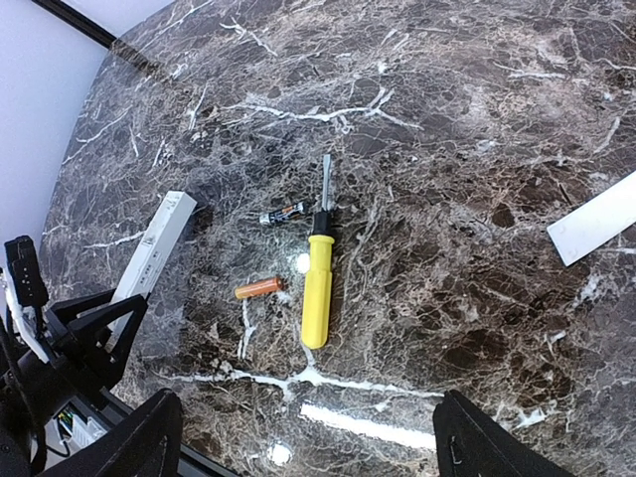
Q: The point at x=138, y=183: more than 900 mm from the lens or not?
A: No
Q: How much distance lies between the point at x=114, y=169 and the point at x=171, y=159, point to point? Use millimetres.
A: That's roughly 149 mm.
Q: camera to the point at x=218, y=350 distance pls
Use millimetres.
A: Around 288 mm.
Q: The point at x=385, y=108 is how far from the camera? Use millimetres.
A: I'd say 265 mm.
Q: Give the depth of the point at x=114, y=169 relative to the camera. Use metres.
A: Around 0.459 m.
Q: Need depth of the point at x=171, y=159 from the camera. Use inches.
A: It's roughly 15.2 in from the lens.
